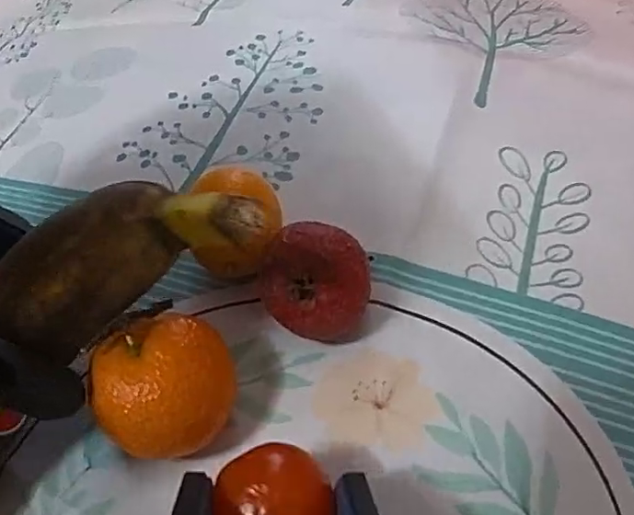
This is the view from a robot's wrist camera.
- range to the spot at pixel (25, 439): 6.1 inches
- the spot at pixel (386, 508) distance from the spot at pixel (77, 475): 3.5 inches
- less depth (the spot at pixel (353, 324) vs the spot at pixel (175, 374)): The spot at pixel (175, 374)
